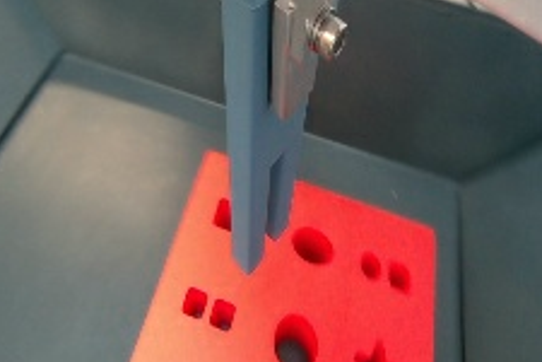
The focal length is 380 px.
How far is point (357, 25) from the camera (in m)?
0.39
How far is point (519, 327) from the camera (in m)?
0.32
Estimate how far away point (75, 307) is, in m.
0.36
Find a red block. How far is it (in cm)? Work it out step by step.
Position in the image: (321, 353)
Edge pixels: (150, 307), (432, 311)
Span in pixels = √((432 − 150)² + (311 − 307)²) = 282 px
Physical span ≈ 23.8 cm
Depth = focal length × physical span / span in pixels = 380 × 23.8 / 282 = 32.1 cm
